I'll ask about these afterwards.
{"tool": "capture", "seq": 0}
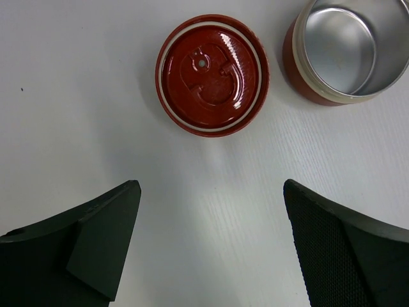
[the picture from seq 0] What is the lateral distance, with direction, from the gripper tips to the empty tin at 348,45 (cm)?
Right by 15.6 cm.
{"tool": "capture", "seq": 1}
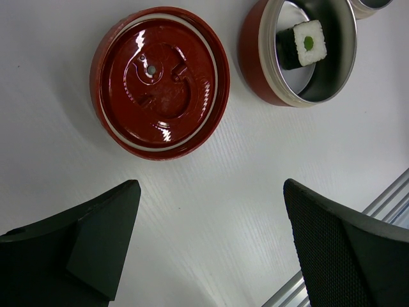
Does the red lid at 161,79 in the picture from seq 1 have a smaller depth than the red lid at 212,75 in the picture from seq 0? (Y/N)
Y.
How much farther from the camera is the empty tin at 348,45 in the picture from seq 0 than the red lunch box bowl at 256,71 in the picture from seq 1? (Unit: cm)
5.3 cm.
